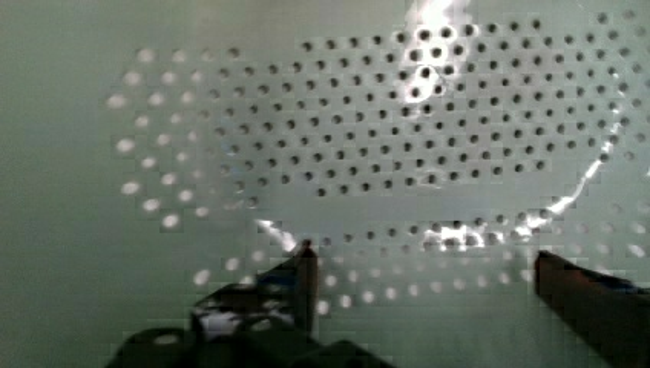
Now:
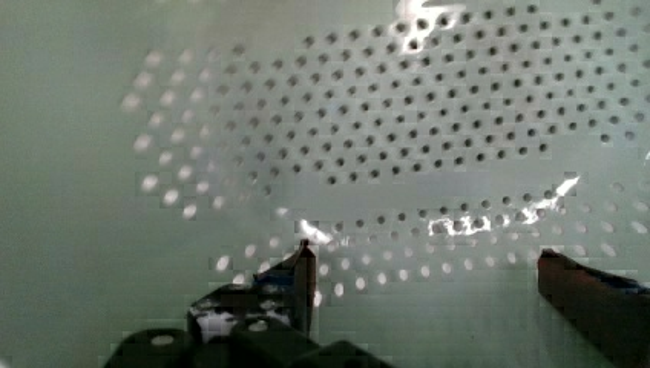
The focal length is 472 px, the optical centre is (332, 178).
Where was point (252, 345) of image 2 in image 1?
on the gripper
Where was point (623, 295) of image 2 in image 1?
on the gripper
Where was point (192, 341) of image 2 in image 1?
on the gripper
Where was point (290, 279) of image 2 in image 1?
on the gripper
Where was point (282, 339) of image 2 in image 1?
on the gripper
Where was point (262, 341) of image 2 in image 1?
on the gripper
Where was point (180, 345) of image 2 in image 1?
on the gripper
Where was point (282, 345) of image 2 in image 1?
on the gripper
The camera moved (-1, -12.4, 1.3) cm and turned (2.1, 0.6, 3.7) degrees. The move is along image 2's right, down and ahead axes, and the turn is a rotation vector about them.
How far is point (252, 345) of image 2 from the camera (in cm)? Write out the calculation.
Match in image 1: it moves with the camera, so can't triangulate
Depth by eye ≈ 9.7 cm
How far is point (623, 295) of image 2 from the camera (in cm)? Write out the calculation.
Match in image 1: it moves with the camera, so can't triangulate
Depth by eye ≈ 12.5 cm
